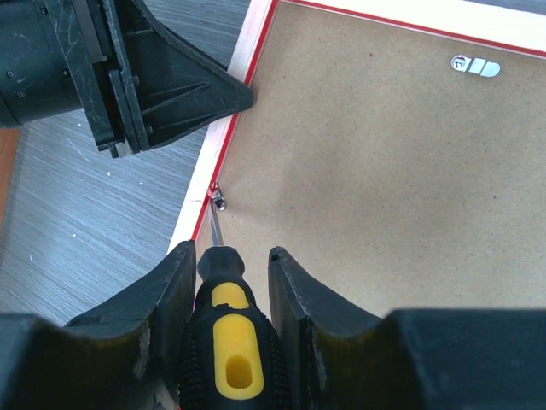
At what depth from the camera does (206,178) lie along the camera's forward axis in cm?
26.1

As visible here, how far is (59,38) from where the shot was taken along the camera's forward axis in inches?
5.92

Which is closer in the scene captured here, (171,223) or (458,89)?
(458,89)

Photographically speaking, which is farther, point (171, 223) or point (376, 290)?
point (171, 223)

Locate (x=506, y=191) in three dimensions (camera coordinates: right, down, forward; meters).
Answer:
(0.123, -0.007, 0.205)

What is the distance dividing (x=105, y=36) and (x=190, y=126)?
70 millimetres

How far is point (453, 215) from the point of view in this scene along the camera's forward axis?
0.214m

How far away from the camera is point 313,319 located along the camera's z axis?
0.250 feet

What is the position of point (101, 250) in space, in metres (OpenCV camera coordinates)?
(-0.155, 0.041, 0.318)

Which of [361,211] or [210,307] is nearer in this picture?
[210,307]

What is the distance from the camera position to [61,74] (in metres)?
0.167

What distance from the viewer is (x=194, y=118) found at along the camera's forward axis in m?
0.225

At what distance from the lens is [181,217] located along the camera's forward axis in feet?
0.900

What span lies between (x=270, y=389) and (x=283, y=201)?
0.163 m

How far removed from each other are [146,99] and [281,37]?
3.94 inches

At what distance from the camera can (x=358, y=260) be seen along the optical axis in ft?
0.767

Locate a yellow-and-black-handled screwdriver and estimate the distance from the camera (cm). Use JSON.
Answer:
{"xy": [229, 342], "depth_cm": 9.8}

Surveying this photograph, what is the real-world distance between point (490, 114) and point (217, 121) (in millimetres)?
162
